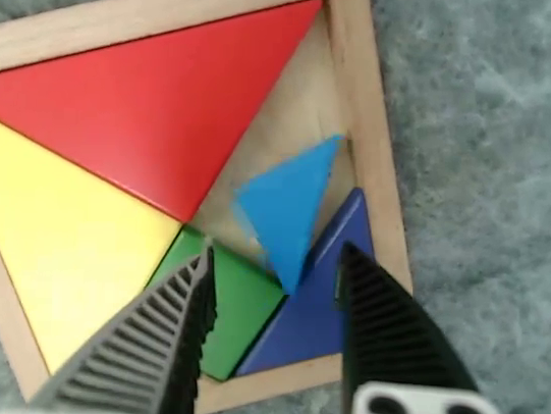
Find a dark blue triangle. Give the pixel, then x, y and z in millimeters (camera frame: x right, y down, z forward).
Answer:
(323, 303), at (14, 29, 139)

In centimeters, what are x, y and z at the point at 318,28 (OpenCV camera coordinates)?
(1.2, -4.8, 12.5)

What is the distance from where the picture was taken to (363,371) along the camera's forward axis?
0.274 feet

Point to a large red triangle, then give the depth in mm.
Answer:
[154,102], 119 mm

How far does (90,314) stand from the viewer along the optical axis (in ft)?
0.430

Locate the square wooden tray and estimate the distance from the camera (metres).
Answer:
[375,143], 0.129 metres

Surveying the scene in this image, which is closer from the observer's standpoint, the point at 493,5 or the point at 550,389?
the point at 493,5

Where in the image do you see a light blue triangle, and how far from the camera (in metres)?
(286,205), 0.128 metres

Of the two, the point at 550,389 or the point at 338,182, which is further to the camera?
the point at 550,389

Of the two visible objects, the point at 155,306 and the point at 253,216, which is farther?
the point at 253,216

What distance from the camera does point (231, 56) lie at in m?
0.118

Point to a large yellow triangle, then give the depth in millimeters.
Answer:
[53,237], 125 millimeters

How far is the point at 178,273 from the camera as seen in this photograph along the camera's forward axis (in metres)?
0.111

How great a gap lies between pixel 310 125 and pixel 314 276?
0.145ft

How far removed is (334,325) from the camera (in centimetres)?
14.1

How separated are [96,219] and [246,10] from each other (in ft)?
0.223

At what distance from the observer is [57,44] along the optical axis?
0.374ft

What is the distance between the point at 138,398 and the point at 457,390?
0.054 m

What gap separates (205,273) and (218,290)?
24 mm

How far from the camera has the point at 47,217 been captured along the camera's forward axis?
12.3 centimetres

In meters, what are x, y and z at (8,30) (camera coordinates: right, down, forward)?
(-0.066, -0.044, 0.113)

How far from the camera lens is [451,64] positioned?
5.25 inches
